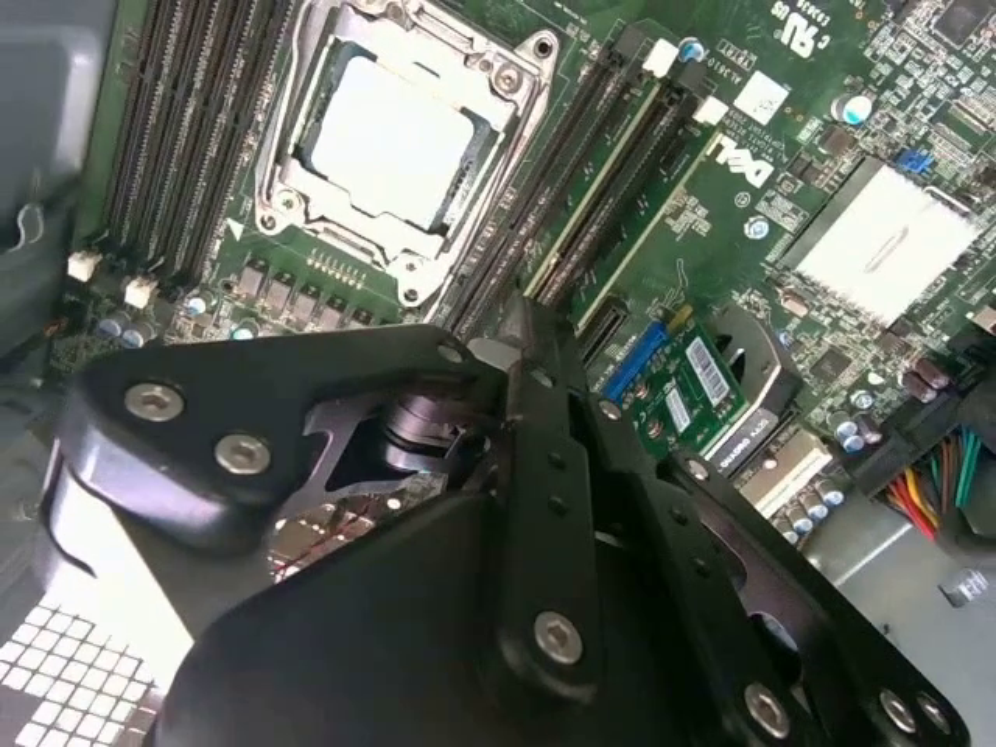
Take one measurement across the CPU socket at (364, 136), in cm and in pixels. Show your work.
True size ≈ 7.7 cm
Edges: (276, 111), (508, 177)
Apparent size = √((508 − 276)² + (177 − 111)²) = 241 px
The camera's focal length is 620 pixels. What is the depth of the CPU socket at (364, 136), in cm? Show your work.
Distance = focal length × true size ÷ apparent size = 620 × 7.7 ÷ 241 = 19.8 cm
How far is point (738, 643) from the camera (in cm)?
7.5
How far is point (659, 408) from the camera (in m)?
0.204
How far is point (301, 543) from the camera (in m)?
0.260
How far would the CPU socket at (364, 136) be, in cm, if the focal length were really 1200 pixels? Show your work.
Distance = focal length × true size ÷ apparent size = 1200 × 7.7 ÷ 241 = 38.3 cm
